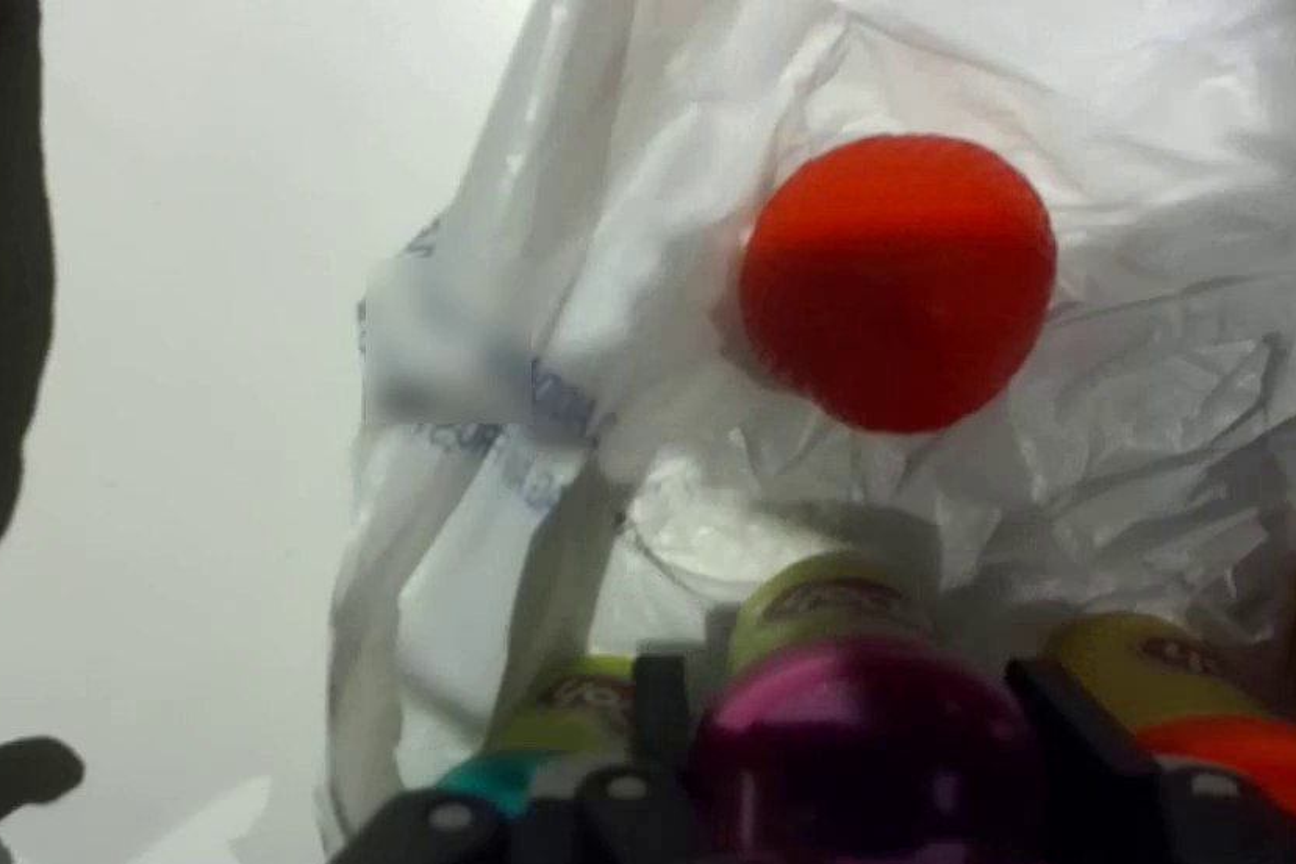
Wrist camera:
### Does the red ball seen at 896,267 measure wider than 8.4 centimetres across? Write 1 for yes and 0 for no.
0

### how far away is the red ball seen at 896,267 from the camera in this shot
15.7 centimetres.

